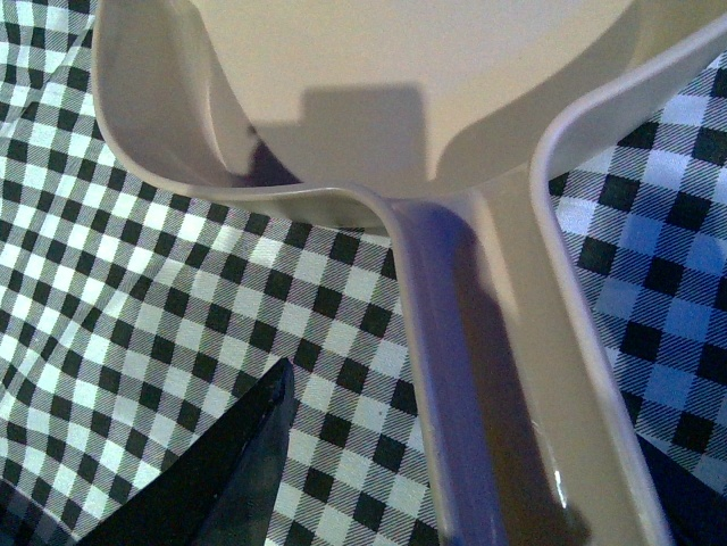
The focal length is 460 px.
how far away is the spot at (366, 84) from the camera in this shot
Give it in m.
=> 0.174m
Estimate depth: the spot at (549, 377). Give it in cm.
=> 7.8cm
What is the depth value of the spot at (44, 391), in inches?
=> 7.7in
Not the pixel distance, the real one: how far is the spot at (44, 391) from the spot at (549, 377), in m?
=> 0.208m
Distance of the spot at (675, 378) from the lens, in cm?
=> 12.8cm
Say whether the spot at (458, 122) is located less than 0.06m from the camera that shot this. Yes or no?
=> No
